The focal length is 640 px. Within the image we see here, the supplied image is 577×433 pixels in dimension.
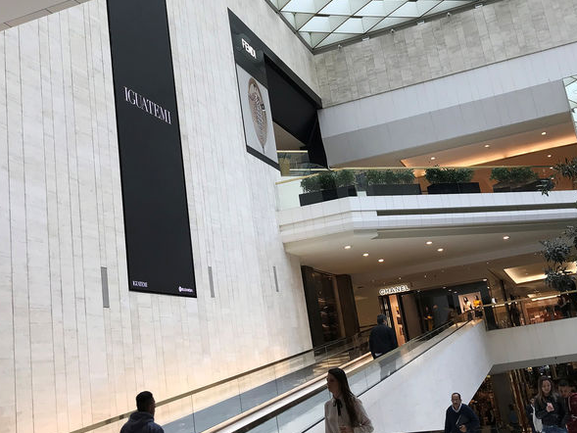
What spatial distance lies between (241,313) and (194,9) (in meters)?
8.19

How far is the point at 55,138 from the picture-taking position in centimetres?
1043

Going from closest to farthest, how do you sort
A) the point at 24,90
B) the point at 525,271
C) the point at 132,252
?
the point at 24,90
the point at 132,252
the point at 525,271

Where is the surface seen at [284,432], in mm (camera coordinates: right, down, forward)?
(-38, 2027, 6038)

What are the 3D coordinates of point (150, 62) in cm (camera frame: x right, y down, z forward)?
(-304, -340, 1407)

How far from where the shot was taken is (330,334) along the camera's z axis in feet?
76.1

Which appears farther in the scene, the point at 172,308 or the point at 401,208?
the point at 401,208

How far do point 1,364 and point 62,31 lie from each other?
19.6 feet

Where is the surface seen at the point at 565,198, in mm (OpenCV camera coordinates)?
(8944, -583, 21396)

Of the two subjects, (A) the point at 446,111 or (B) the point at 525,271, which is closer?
(A) the point at 446,111

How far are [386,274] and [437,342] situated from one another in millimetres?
12007

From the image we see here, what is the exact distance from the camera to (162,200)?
13.1 m

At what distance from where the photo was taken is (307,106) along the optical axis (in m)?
27.1

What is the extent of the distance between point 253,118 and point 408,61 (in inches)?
405

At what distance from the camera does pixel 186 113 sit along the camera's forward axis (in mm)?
15236

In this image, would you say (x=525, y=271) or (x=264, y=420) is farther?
(x=525, y=271)

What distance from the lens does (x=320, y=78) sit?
28240 mm

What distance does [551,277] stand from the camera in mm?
18915

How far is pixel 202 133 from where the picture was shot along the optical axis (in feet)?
51.8

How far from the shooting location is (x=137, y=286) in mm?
11586

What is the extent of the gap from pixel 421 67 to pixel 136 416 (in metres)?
24.2

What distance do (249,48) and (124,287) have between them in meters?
11.6

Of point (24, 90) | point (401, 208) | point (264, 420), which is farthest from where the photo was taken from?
point (401, 208)
